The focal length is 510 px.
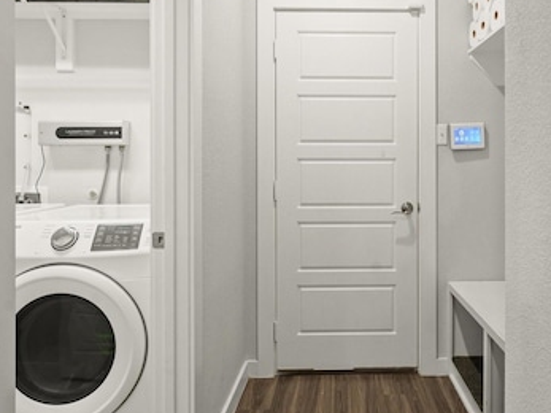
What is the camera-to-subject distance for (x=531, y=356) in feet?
3.60

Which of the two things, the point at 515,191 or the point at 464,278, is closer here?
the point at 515,191

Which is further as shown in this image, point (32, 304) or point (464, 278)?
point (464, 278)

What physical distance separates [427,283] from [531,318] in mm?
1710

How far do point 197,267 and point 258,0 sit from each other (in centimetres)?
165

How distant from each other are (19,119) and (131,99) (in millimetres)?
510

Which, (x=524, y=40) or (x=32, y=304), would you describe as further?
(x=32, y=304)

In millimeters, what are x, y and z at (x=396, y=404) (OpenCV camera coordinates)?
(587, 941, 2475)

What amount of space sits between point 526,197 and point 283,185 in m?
1.82

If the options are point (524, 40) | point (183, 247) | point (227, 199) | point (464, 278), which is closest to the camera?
point (524, 40)

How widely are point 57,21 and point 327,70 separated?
1332 mm

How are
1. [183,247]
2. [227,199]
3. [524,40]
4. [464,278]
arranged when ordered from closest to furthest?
[524,40] → [183,247] → [227,199] → [464,278]

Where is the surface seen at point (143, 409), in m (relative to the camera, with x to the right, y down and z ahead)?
(-0.43, 0.68, 1.90)

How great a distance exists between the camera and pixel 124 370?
1.87 metres

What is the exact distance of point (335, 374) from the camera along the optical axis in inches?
113

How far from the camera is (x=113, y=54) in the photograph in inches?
102

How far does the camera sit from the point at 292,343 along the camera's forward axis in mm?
2900

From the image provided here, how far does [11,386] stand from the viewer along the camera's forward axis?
0.81 m

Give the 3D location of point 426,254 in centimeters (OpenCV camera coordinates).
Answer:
(83, 27, 276)

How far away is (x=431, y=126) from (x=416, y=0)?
696mm

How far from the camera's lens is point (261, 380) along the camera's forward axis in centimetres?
288

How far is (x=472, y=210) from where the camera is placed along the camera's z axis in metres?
2.73

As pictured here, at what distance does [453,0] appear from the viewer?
8.69ft
